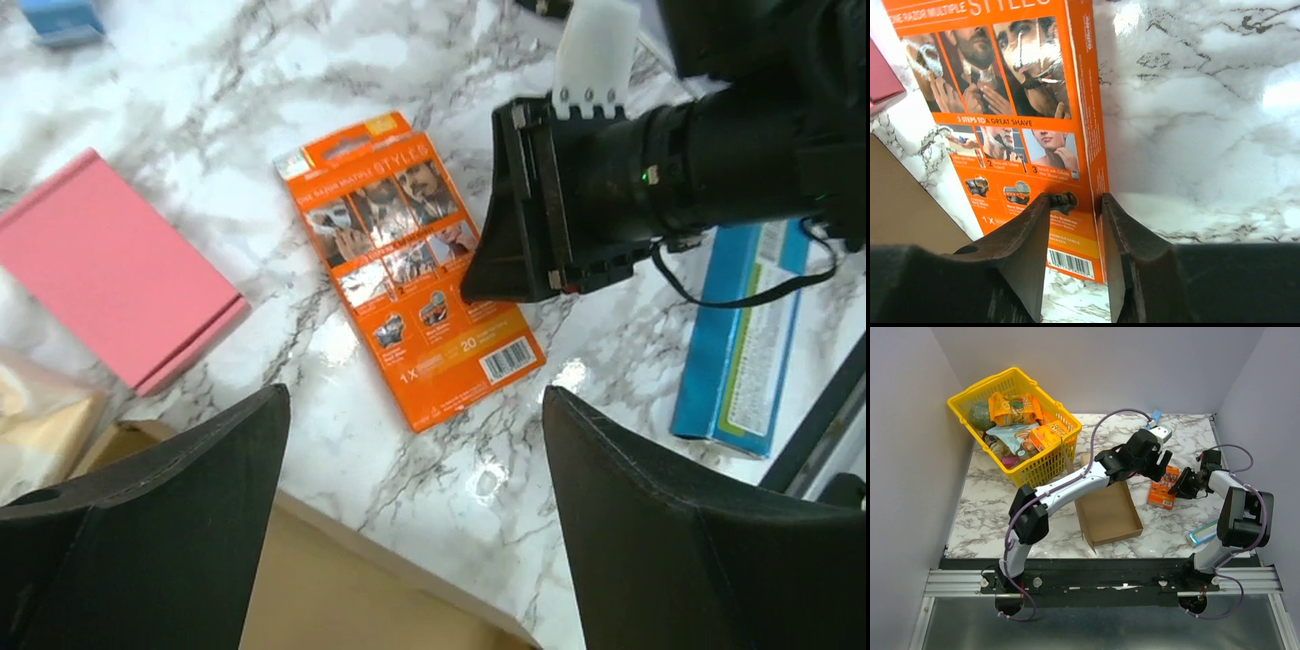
Distance, the blue pack at (743, 338) to the small orange razor box at (407, 273) in centimeters? Format: JSON -> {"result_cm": 23.4}
Nearer to camera: the blue pack at (743, 338), or point (213, 589)? Format: JSON -> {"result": "point (213, 589)"}
Where along the depth axis is point (199, 103), counting from the camera in centimeters? Format: JSON -> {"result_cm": 35.4}
